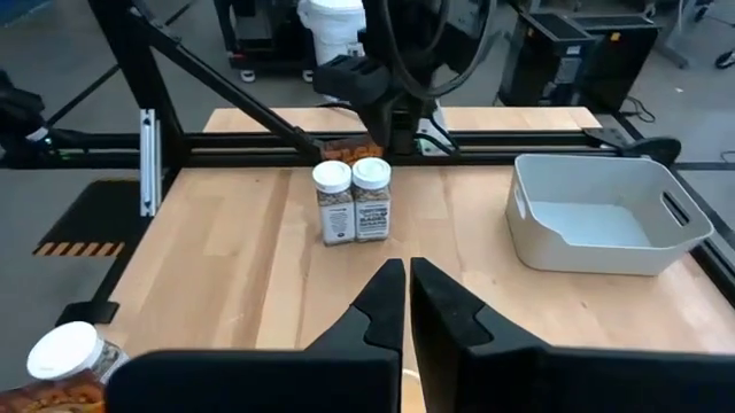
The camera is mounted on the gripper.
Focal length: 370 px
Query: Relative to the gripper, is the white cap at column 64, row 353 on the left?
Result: yes
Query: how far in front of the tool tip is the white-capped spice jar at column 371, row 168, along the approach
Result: 0.328 meters
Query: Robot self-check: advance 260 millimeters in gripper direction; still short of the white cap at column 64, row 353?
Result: no
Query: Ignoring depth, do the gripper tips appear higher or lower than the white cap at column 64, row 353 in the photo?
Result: higher
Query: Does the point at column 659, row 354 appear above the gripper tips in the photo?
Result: no
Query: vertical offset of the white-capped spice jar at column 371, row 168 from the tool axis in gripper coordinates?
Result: down: 0.052 meters
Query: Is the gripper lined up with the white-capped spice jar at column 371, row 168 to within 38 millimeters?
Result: no
